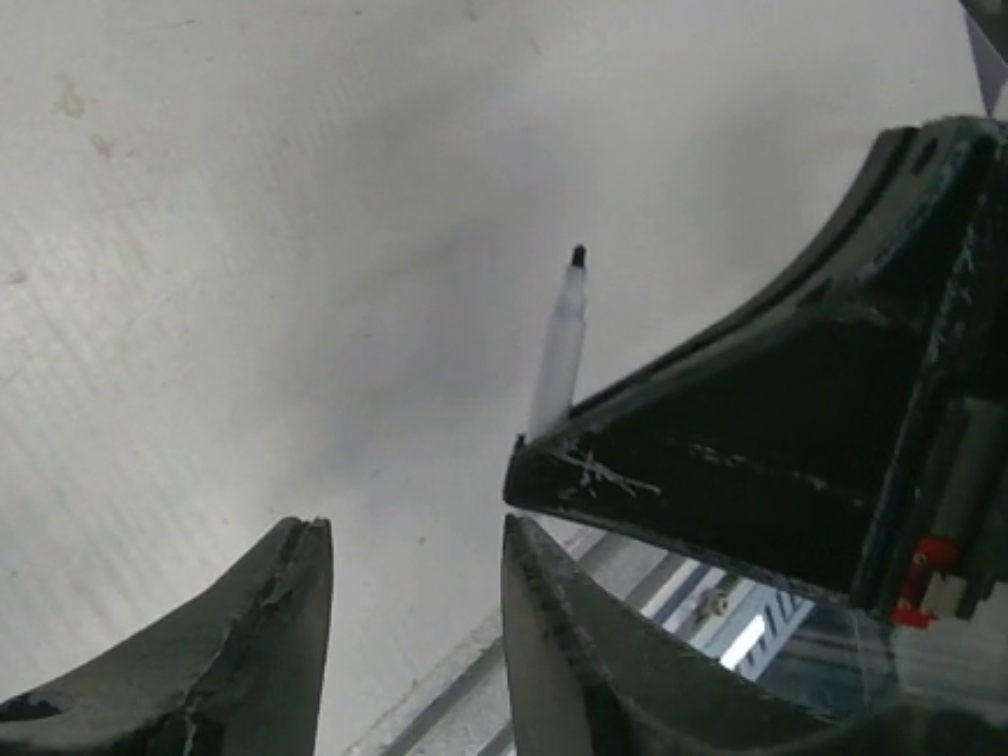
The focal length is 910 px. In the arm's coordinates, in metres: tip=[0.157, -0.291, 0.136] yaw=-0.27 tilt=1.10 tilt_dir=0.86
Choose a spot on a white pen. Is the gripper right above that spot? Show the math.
White pen: at (568, 325)
Going straight down, the gripper lands at: (136, 514)
Offset right in the picture ≈ 0.065 m
Offset up in the picture ≈ 0.045 m
Picture right, in the arm's axes = (cos(yaw), sin(yaw)) = (cos(-0.27), sin(-0.27)) = (0.964, -0.267)
Picture up, in the arm's axes = (-sin(yaw), cos(yaw)) = (0.267, 0.964)
Move = offset right × picture right + offset up × picture up = 0.065 × (0.964, -0.267) + 0.045 × (0.267, 0.964) = (0.075, 0.026) m
Target = tip + move = (0.157, -0.291) + (0.075, 0.026) = (0.232, -0.265) m
Distance to move = √(0.075² + 0.026²) = 0.079 m
Lined up (within 0.02 m)? 0.079 ≥ 0.02, so no
